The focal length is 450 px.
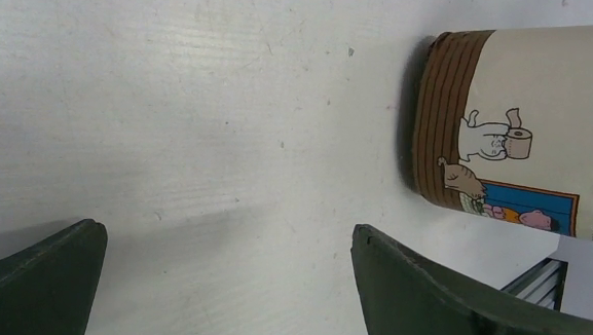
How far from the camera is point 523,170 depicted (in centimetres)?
25.1

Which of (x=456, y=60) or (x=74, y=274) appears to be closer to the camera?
(x=74, y=274)

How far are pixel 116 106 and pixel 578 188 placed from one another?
22.4 centimetres

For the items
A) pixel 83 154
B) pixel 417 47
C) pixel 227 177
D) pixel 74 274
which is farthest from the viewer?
pixel 417 47

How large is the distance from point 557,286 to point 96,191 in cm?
78.9

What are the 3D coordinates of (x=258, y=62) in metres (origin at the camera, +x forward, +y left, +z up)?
(0.195, 0.017, 0.046)

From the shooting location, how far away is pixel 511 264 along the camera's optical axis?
0.539 meters

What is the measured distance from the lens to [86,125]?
0.141 m

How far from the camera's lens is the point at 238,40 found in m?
0.185

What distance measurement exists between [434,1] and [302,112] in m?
0.146

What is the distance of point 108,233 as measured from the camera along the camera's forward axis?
152 mm

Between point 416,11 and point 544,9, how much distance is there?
0.259m

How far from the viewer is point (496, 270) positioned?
502 millimetres

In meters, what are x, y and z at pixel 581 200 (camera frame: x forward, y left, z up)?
(0.241, -0.142, -0.017)

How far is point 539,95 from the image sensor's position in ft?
0.801

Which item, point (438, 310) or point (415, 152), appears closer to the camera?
point (438, 310)

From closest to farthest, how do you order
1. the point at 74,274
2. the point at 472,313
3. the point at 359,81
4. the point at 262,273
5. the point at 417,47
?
the point at 472,313, the point at 74,274, the point at 262,273, the point at 359,81, the point at 417,47

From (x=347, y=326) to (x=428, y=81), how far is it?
0.160 m

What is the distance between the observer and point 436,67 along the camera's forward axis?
0.919ft

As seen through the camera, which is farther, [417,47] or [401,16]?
[417,47]

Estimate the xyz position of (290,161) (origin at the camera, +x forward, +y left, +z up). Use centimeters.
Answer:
(22.2, 0.4, 0.3)

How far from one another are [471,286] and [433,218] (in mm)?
270

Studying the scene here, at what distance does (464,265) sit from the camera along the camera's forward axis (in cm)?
42.4
